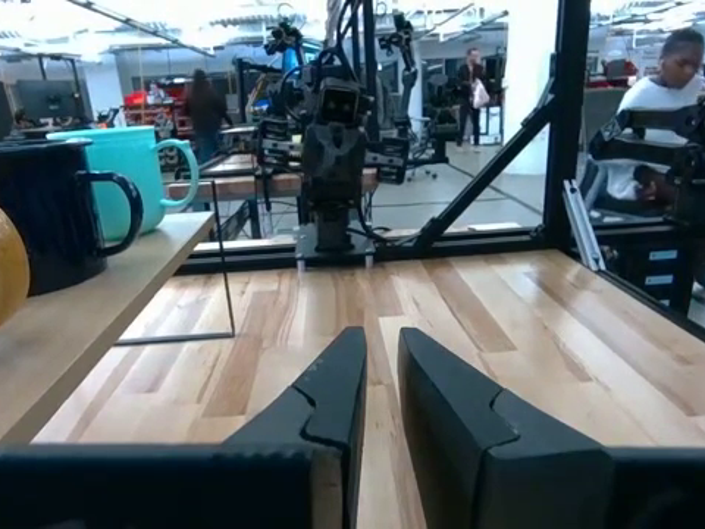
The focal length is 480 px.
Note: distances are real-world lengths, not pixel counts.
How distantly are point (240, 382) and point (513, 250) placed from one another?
1.738ft

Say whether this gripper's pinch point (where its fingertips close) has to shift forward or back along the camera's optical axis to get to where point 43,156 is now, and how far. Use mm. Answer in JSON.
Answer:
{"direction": "forward", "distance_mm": 170}

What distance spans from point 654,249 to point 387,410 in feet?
2.102

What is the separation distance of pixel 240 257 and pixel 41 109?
182.07 inches

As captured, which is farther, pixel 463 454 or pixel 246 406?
pixel 246 406

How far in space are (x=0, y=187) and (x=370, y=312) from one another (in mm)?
418

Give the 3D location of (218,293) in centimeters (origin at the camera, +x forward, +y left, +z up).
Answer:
(69.4, 19.7, -4.2)

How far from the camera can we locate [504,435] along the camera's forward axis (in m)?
0.060

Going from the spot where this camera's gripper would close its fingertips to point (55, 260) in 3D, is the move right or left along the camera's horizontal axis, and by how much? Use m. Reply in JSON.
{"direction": "left", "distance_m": 0.198}

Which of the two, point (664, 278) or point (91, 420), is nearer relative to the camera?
point (91, 420)

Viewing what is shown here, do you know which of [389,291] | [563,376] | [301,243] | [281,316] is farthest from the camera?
[301,243]

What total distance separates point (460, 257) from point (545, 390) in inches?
15.04

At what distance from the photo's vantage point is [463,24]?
415.7 cm

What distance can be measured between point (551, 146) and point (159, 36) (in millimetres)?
4524

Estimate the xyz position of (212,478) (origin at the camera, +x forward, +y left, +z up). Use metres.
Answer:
(0.035, 0.010, -0.016)

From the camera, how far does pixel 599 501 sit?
38mm

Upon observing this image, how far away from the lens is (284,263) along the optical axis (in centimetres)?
78.6

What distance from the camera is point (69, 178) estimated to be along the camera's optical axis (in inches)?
11.73

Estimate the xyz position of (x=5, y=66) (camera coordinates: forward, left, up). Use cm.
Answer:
(420.1, 312.7, 177.9)

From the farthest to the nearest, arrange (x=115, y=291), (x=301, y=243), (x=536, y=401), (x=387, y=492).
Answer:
1. (x=301, y=243)
2. (x=536, y=401)
3. (x=387, y=492)
4. (x=115, y=291)

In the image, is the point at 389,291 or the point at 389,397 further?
the point at 389,291

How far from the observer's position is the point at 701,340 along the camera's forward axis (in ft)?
1.620

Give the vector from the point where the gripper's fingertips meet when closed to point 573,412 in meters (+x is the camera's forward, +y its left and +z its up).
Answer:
(0.287, -0.176, -0.103)

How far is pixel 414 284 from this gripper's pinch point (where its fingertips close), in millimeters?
581

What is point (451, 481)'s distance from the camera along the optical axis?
71 mm

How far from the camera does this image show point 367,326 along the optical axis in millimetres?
564

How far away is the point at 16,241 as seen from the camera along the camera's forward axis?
8.12 inches
